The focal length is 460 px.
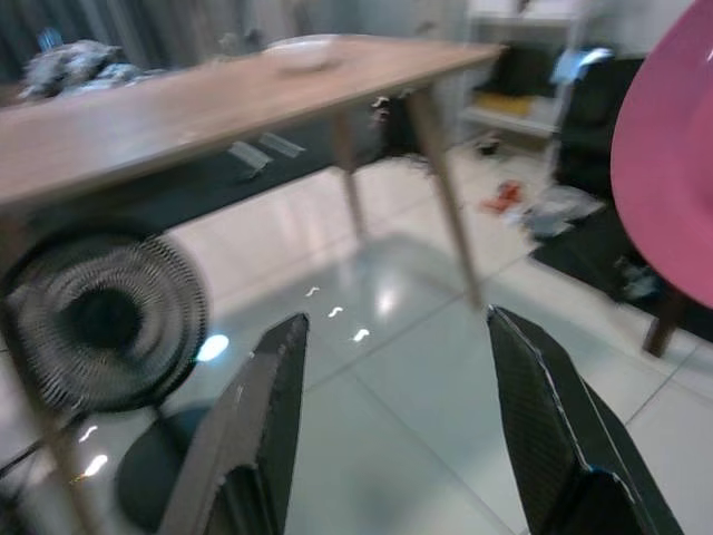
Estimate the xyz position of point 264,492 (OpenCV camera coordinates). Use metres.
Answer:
(-0.015, 0.034, 0.069)

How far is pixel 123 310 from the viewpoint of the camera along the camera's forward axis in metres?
0.708

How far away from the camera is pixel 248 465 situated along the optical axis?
6.7 centimetres

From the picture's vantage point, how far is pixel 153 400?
70.5cm

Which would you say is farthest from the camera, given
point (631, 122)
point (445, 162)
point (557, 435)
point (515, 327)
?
point (445, 162)

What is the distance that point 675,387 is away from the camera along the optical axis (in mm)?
998

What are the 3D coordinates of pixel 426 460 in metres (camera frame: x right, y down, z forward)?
(0.130, 0.386, 0.906)

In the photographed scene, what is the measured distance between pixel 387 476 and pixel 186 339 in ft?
1.527

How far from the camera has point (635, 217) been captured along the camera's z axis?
13.74 inches

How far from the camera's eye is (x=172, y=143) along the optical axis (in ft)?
2.060

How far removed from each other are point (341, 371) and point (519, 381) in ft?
3.451

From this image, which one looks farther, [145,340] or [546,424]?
[145,340]

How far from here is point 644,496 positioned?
63 mm

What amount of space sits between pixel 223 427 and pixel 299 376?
2.7 cm

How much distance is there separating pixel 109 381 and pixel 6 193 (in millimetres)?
297

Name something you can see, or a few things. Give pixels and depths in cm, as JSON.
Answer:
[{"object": "pale dish", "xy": [304, 50], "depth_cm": 90.0}]

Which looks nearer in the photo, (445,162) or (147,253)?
(147,253)

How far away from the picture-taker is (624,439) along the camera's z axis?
0.071 metres
